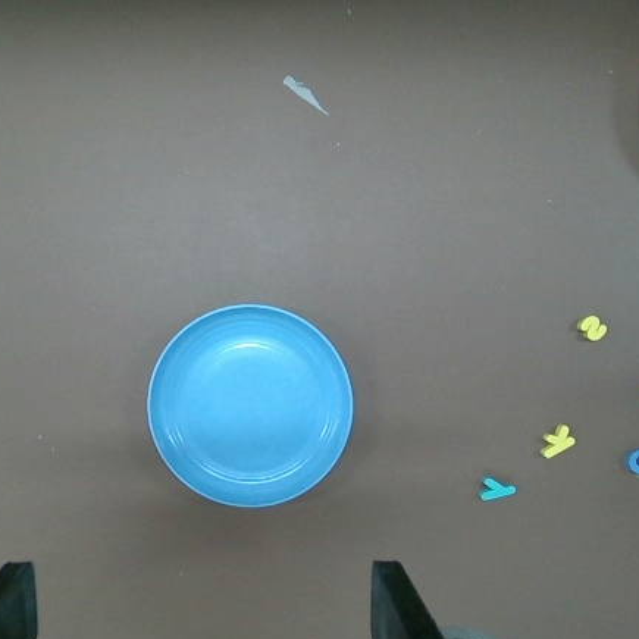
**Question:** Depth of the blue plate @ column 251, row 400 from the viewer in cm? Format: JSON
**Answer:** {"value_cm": 56.5}

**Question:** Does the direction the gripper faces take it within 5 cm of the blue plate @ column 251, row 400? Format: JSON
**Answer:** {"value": true}

